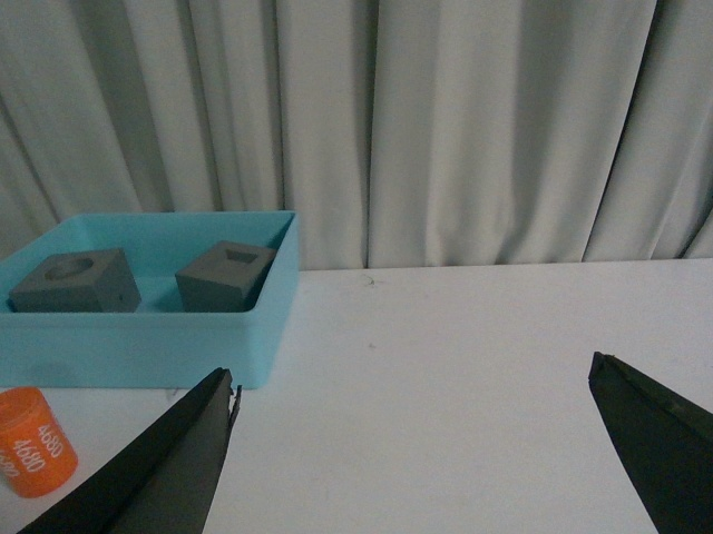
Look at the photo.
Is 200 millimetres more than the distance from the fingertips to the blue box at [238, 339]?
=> nope
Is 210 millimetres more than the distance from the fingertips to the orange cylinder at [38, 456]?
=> nope
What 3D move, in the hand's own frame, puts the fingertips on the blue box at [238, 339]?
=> left 119 millimetres / down 193 millimetres / forward 252 millimetres
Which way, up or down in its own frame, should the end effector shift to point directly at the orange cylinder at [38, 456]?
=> down
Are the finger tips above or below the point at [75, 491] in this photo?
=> above
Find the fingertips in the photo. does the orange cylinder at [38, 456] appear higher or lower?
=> lower
